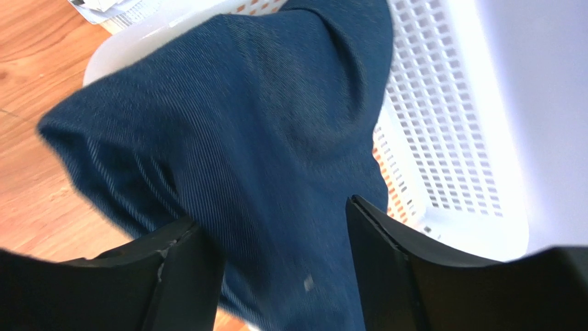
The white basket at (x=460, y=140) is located 224 millimetres from the end effector's fingertips.
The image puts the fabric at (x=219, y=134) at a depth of 114 millimetres.
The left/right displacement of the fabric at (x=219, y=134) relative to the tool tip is 27 millimetres to the left.
